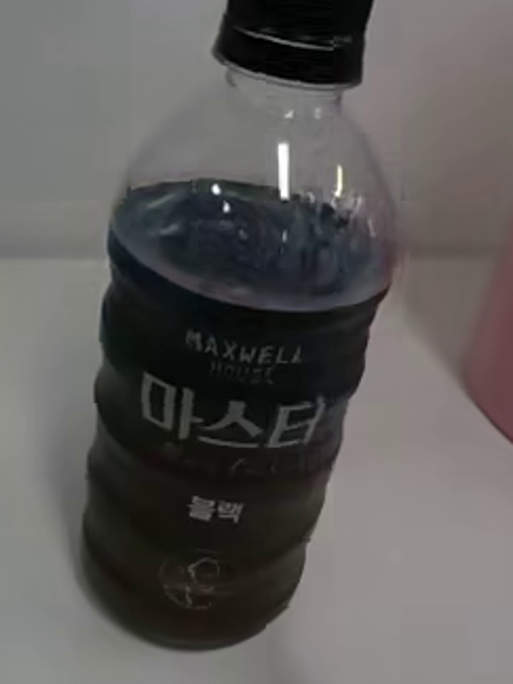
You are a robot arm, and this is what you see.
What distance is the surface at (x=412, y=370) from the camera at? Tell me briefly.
It's 39.7 cm away.

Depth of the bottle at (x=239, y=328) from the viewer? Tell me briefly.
The camera is 17.4 cm from the bottle at (x=239, y=328).

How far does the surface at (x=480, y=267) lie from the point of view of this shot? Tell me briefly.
Its depth is about 49.9 cm.

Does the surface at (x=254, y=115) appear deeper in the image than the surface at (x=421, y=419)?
No

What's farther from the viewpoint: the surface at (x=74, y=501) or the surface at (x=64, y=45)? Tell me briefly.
The surface at (x=64, y=45) is deeper.

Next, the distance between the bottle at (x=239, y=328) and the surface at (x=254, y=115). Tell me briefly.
The distance is about 4.4 cm.

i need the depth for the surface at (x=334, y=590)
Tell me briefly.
It's 27.2 cm away.

